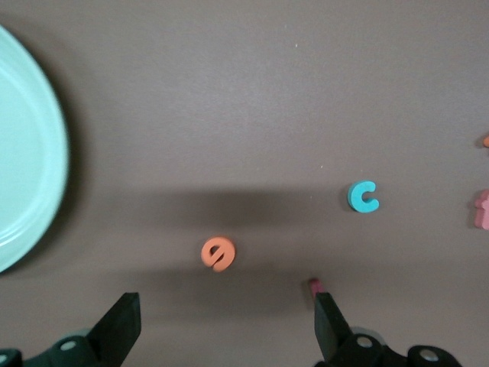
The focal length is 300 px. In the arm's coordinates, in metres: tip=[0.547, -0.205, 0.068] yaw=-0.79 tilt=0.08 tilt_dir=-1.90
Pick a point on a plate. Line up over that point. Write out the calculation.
Plate: at (33, 130)
Going straight down, the gripper lands at: (230, 252)
Offset right in the image: about -0.139 m
Offset up in the image: about 0.097 m
Image right, in the arm's axes = (cos(yaw), sin(yaw)) = (cos(-0.79), sin(-0.79)) = (0.704, -0.710)
Image up, in the arm's axes = (-sin(yaw), cos(yaw)) = (0.710, 0.704)
Move = offset right * image right + offset up * image up = -0.139 * (0.704, -0.710) + 0.097 * (0.710, 0.704) = (-0.029, 0.167) m
New position = tip + move = (0.547, -0.205) + (-0.029, 0.167) = (0.518, -0.038) m
Distance to move = sqrt((-0.029)^2 + 0.167^2) = 0.169 m
Already lined up (within 0.02 m)? 0.169 >= 0.02, so no
